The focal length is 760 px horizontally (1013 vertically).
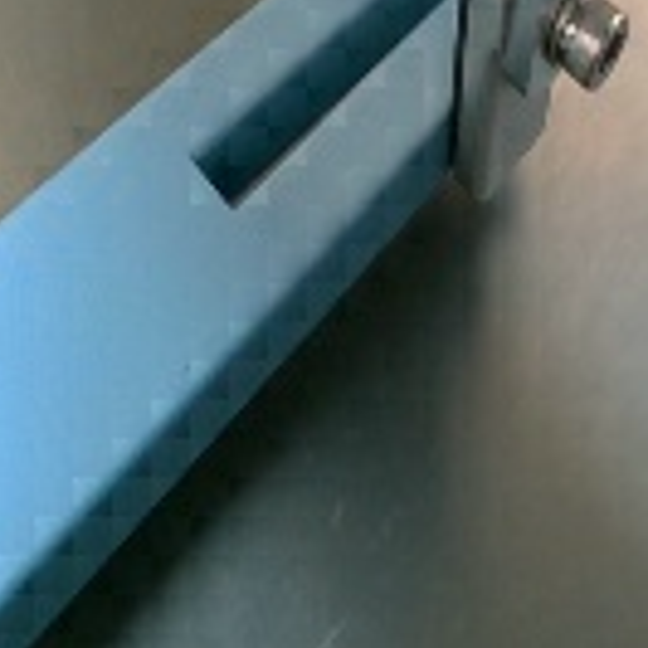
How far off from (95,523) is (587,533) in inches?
3.13

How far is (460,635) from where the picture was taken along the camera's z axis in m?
0.126

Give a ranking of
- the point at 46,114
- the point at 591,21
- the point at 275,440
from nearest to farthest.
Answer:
the point at 591,21, the point at 275,440, the point at 46,114

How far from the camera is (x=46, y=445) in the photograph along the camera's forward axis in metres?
0.114

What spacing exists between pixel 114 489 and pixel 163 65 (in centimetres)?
8.9

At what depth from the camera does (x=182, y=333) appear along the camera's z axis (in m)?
0.120

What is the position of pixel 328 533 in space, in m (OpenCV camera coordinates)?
(0.001, 0.026, 0.133)

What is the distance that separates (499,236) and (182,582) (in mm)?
78

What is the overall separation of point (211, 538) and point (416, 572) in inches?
1.37

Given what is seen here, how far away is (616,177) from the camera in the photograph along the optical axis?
158 millimetres

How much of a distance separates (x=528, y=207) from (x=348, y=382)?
4.8 centimetres

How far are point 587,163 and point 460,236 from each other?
32 mm

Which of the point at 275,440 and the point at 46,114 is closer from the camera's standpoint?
the point at 275,440

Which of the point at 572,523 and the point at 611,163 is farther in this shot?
the point at 611,163

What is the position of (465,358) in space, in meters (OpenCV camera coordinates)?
(0.027, 0.005, 0.144)

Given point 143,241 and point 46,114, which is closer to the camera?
point 143,241

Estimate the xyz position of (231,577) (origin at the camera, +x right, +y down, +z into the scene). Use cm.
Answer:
(-1.5, 3.1, 13.1)

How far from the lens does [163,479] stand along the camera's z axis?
12.2 centimetres

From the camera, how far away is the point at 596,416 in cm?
13.8

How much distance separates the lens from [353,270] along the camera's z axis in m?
0.135

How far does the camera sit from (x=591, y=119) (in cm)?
16.4

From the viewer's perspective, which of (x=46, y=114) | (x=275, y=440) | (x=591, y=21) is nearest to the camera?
(x=591, y=21)

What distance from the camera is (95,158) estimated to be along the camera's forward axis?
0.132 m
